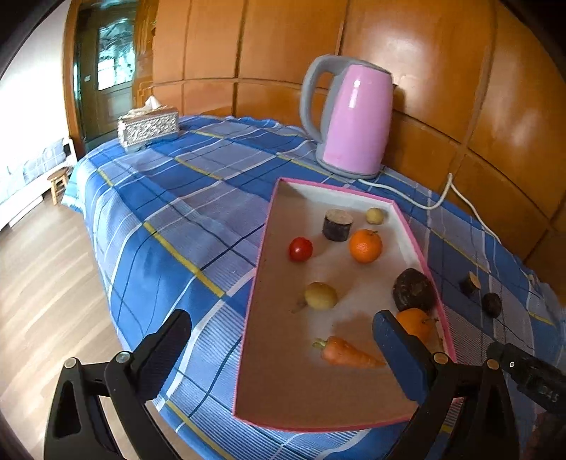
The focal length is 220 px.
- the surface at (193, 396) distance from the surface at (302, 227): 224 millimeters
- distance from the surface at (464, 277) to the surface at (168, 308): 387 millimeters
- farther from lens, the surface at (414, 278) or the surface at (302, 227): the surface at (302, 227)
